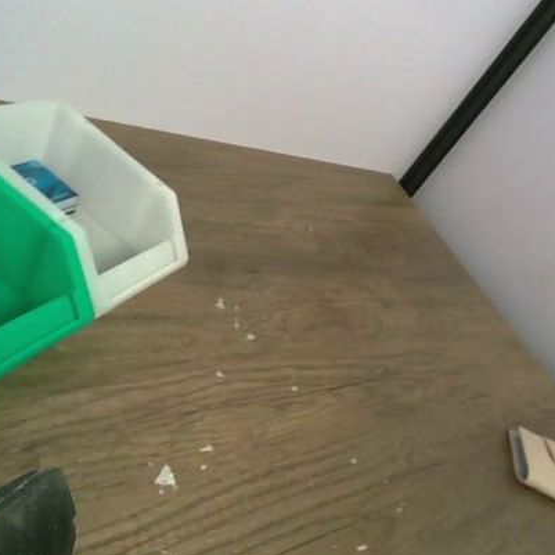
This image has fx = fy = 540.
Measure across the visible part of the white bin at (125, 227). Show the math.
Physical size ≈ 18.6 cm
Edge pixels: (11, 103), (156, 280)
Apparent size = √((156 - 11)² + (280 - 103)²) = 229 px
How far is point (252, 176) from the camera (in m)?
0.731
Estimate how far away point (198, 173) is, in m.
0.668
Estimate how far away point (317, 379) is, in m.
0.537
